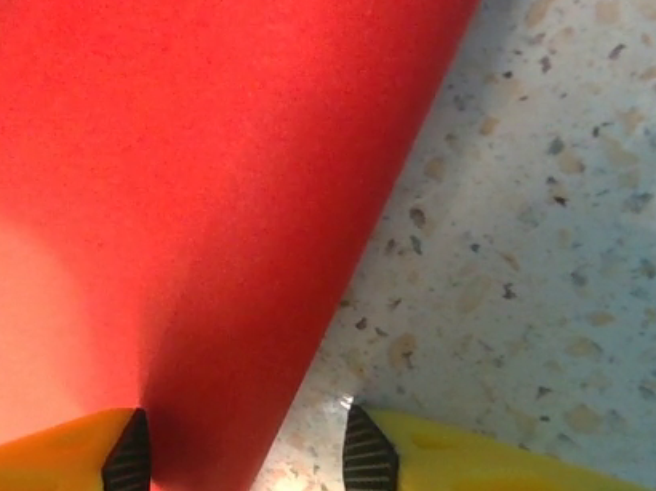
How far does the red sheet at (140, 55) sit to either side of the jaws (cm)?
My estimate is 1.5 centimetres left.
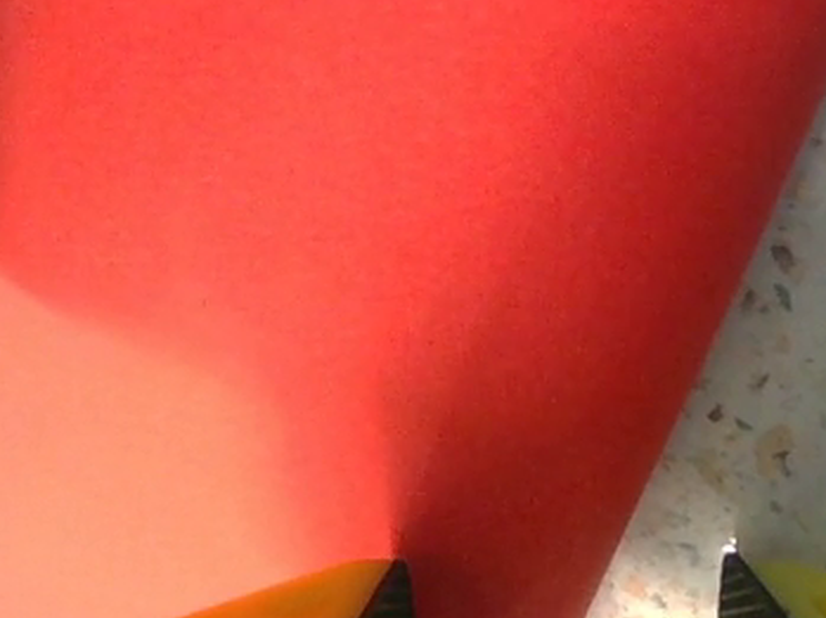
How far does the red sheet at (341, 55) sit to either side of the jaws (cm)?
My estimate is 2.2 centimetres left.
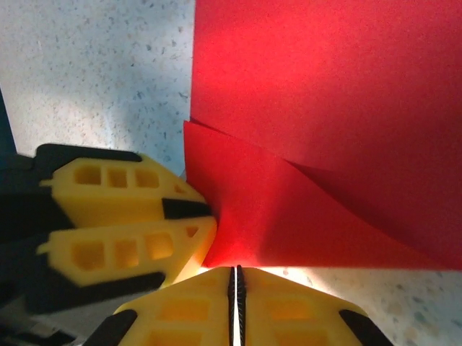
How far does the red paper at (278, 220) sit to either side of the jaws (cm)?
My estimate is 1.4 centimetres right.
